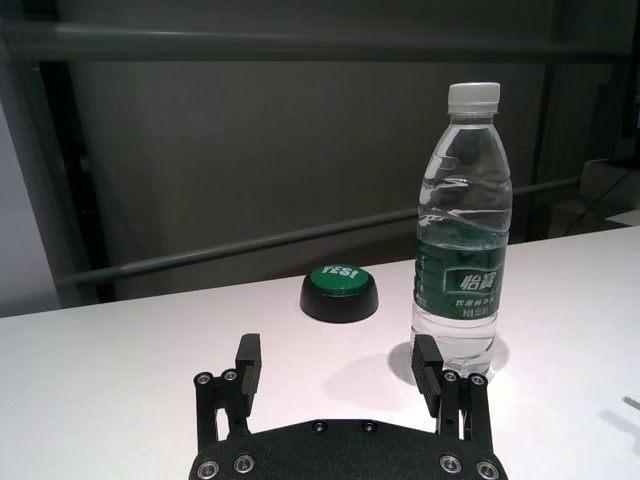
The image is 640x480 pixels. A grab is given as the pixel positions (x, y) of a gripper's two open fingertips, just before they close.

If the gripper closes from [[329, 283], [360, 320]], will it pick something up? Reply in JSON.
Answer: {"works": true}

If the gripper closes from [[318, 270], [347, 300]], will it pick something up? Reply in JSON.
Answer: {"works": false, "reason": "finger_hits_object"}

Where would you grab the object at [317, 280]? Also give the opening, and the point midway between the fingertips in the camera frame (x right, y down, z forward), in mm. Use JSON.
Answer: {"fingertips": [[298, 298], [381, 298]], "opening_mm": 90, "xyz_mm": [25, 64, 429]}

